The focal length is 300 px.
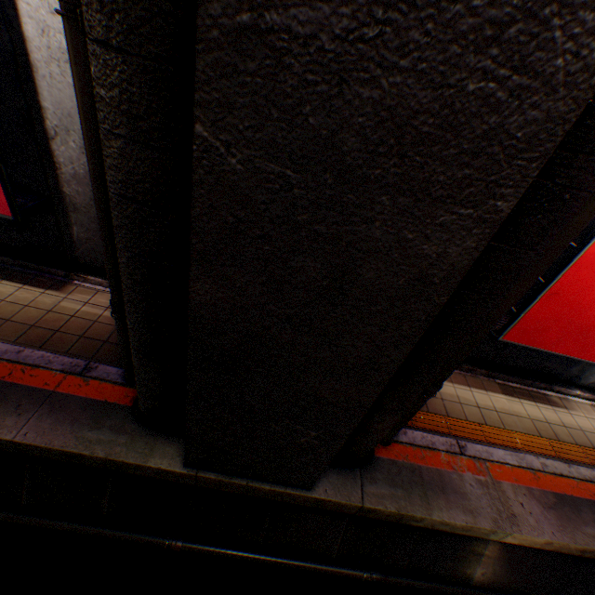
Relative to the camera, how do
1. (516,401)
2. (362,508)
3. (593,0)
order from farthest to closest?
(516,401)
(362,508)
(593,0)

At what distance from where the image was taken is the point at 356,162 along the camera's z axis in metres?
1.34

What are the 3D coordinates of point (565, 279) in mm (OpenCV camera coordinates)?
(3506, -237, 3889)

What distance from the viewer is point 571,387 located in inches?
239

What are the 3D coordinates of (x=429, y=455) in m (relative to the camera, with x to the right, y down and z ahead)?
(1.92, 2.28, 4.30)

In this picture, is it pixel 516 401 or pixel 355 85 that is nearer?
pixel 355 85

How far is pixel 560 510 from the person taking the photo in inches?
163

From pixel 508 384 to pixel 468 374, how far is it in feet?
2.80

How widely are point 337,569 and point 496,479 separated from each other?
100 inches

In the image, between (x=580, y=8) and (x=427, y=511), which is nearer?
(x=580, y=8)

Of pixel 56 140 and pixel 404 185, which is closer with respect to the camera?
pixel 404 185

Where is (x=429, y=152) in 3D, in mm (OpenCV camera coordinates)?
(573, -629, 1295)

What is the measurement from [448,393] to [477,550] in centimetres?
216

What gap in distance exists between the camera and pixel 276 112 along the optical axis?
4.09 feet

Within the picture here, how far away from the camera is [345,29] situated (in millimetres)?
1075

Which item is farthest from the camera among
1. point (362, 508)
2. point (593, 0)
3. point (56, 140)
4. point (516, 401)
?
point (516, 401)

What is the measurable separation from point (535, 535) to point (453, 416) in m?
1.64

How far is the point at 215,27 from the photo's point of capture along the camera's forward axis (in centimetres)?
110

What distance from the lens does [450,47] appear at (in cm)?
108

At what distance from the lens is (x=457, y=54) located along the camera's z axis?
3.59ft

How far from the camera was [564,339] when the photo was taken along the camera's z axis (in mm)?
4500

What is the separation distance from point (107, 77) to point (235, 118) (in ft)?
2.95

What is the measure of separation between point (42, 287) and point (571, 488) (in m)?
8.85
